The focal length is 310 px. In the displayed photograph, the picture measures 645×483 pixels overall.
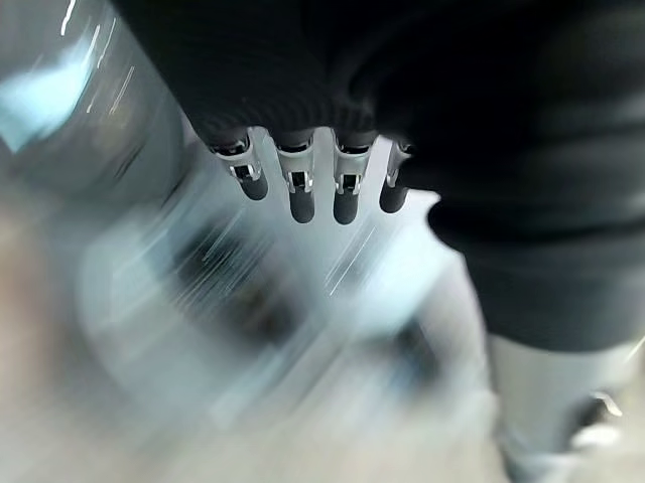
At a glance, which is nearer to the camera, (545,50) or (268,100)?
(545,50)

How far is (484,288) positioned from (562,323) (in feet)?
0.051

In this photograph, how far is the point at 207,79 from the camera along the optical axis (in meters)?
0.060

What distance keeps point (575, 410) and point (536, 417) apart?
0.153ft

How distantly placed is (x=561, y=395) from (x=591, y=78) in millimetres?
75

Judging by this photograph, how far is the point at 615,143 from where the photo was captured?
0.136 feet

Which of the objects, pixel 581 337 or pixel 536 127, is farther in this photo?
pixel 581 337

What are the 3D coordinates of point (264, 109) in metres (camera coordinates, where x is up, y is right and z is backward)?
(0.032, -0.014, -0.066)

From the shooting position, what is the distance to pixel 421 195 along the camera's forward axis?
25.6cm

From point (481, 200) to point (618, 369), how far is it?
5.2 cm

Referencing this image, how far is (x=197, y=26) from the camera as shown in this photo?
50mm

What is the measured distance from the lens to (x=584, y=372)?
0.071 m

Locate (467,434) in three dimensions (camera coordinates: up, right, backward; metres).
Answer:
(-0.154, 0.121, -0.280)

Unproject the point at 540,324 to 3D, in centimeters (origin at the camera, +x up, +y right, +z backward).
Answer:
(-1.3, 4.4, -6.6)

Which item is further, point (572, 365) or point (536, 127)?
point (572, 365)

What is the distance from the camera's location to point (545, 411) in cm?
11.4

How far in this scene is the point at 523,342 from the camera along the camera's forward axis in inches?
2.89

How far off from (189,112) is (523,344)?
94mm

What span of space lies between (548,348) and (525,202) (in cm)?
4.0

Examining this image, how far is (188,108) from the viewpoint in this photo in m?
0.070

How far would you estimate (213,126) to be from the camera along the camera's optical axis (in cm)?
7.8
